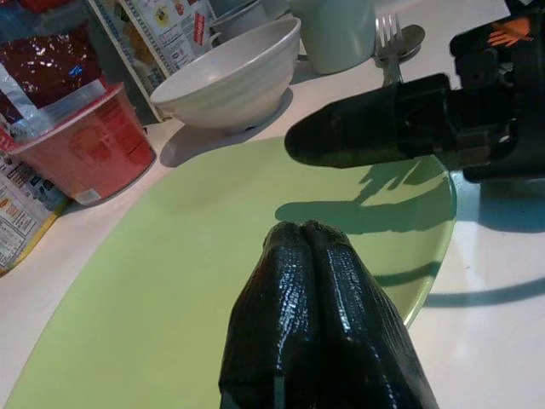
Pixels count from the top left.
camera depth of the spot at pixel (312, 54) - 36 centimeters
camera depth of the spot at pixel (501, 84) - 12 centimeters
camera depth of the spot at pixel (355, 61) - 35 centimeters
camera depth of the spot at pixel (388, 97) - 13 centimeters
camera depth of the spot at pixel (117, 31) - 43 centimeters
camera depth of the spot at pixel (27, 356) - 21 centimeters
